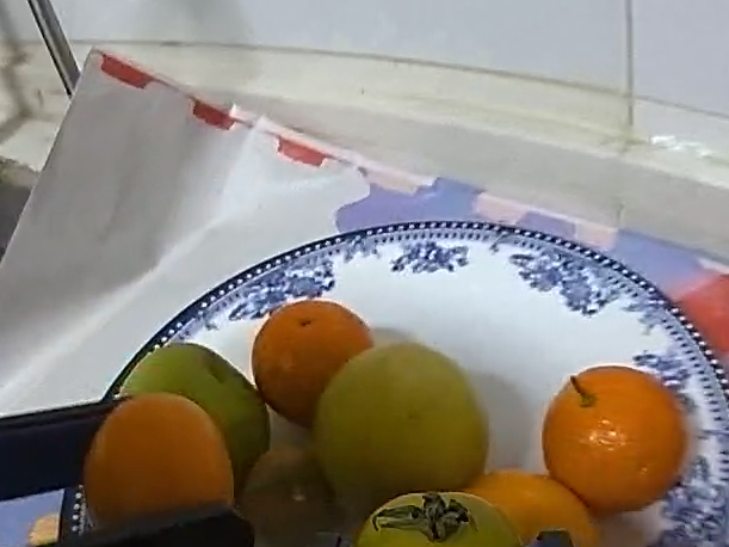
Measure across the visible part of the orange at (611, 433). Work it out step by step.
True span ~ 4.0 cm
Endpoints: (561, 390), (671, 485)
Apparent span = sqrt((671 - 561)**2 + (485 - 390)**2) = 145 px
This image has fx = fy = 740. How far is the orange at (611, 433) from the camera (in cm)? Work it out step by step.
Distance from the camera = focal length * true span / apparent span = 740 * 4.0 / 145 = 20.4 cm
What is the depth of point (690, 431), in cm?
21.2
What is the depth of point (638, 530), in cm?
19.6
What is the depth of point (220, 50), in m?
0.364
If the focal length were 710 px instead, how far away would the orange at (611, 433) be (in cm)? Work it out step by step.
Distance from the camera = focal length * true span / apparent span = 710 * 4.0 / 145 = 19.6 cm
